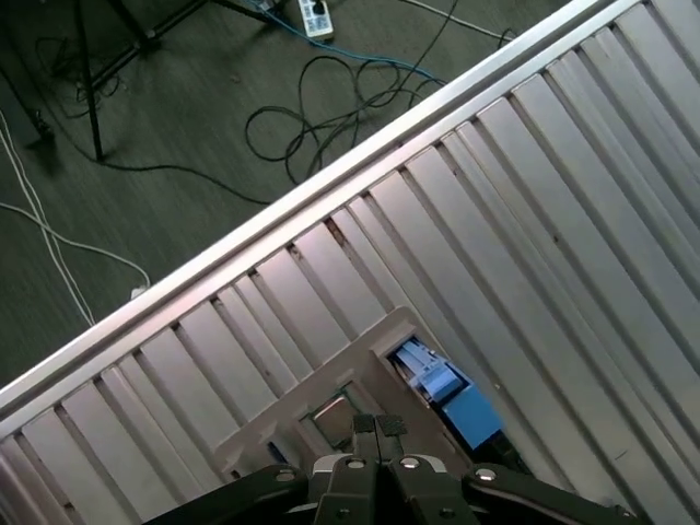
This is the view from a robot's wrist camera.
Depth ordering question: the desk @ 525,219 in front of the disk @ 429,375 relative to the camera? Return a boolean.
False
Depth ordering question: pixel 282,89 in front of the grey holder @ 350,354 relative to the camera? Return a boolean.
False
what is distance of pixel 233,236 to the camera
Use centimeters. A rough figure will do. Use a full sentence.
In this image, the depth of pixel 233,236 is roughly 38 centimeters.
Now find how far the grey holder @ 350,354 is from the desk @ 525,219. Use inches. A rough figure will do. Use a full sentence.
Measured in 3D, the distance from the desk @ 525,219 to the grey holder @ 350,354 is 8 inches.
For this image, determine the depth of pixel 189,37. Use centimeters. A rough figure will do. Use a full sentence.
Pixel 189,37 appears at a camera distance of 122 centimeters.
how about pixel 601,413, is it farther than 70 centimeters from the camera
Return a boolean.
False
